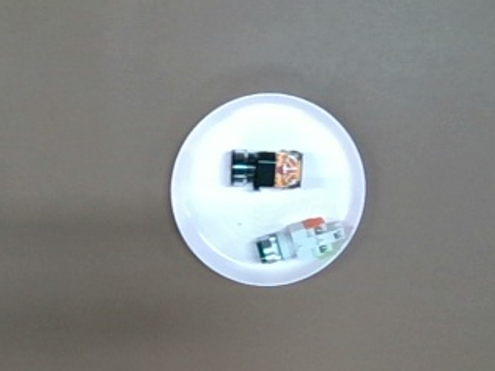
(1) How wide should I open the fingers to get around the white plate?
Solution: about 7.3 inches
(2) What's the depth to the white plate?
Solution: about 23.9 inches
